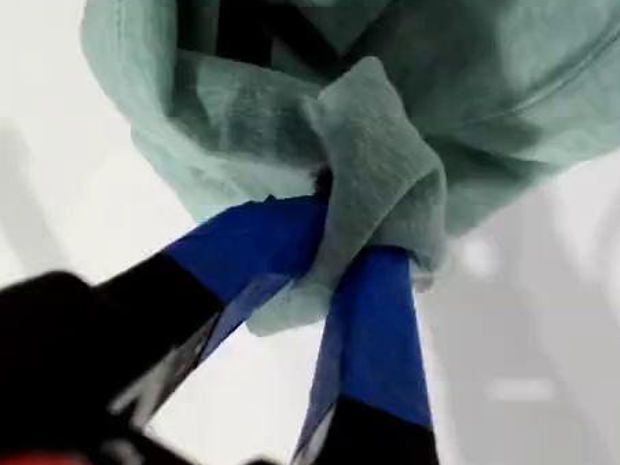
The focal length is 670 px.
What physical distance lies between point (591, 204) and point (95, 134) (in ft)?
0.631

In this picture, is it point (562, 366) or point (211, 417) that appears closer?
point (562, 366)

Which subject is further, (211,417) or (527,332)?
(211,417)

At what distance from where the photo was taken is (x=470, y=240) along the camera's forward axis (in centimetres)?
22.4

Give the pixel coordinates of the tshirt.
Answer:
(502, 43)

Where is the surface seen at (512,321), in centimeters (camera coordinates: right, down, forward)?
(6.9, 3.0, 22.7)

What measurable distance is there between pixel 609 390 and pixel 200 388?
0.172 meters

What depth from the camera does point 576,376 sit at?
0.223 m

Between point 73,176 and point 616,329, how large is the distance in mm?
221

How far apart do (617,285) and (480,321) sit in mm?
46

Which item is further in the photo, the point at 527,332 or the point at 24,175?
the point at 24,175

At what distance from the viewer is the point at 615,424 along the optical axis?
0.222 m

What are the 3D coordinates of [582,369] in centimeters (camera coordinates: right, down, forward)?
(9.1, 4.6, 22.1)

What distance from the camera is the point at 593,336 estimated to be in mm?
216

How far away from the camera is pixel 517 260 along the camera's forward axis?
220mm

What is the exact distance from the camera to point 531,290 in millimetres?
221

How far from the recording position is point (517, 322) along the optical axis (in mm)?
226

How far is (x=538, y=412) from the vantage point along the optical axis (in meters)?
0.233
